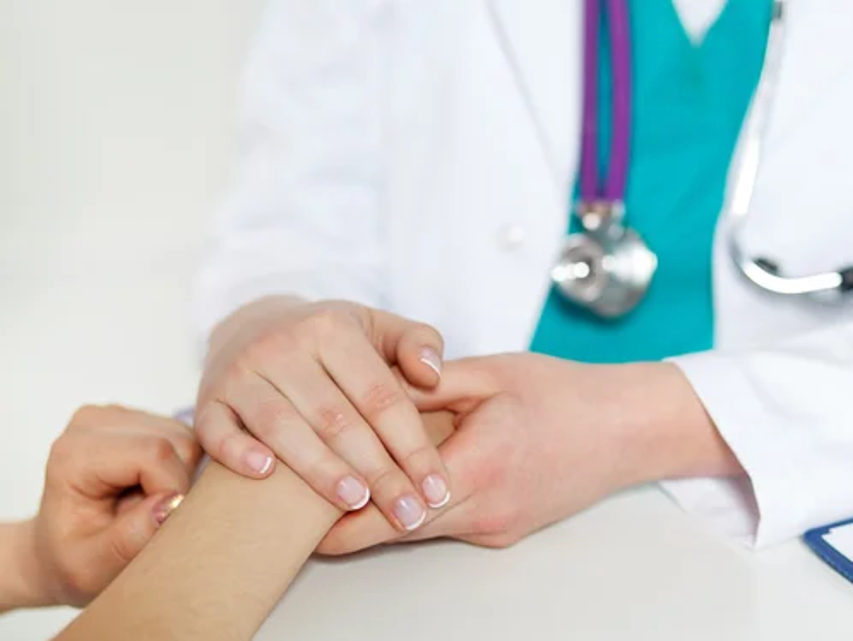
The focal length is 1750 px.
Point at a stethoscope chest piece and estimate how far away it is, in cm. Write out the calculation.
Location: (605, 263)
Edge pixels: (600, 203), (607, 317)
Size in the image = √((607 - 600)² + (317 - 203)²) = 114 px
True size ≈ 5.5 cm
Depth = focal length · true size / size in the image = 1750 · 5.5 / 114 = 84.4 cm
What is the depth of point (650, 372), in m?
0.707
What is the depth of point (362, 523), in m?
0.651
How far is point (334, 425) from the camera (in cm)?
66.4
